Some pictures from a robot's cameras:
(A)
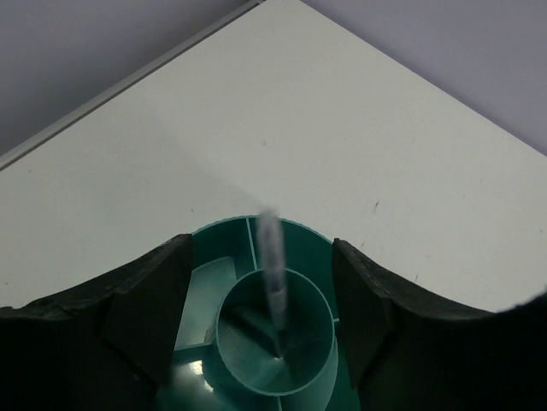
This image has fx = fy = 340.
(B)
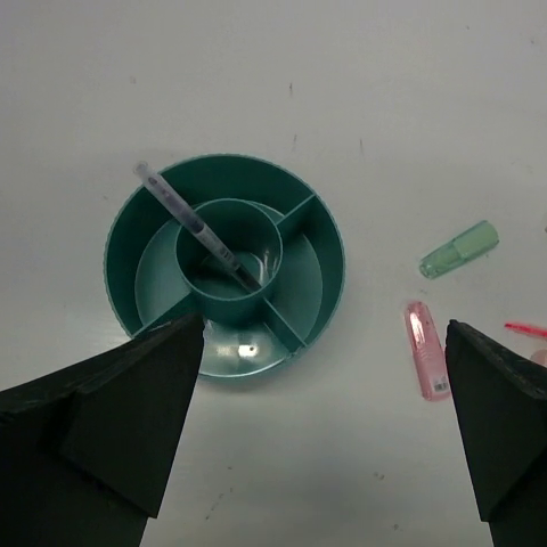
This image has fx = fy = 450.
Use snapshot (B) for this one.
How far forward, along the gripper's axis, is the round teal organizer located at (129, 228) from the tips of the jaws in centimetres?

13.0cm

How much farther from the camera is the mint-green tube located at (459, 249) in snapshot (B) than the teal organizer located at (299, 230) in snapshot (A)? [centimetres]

18.6cm

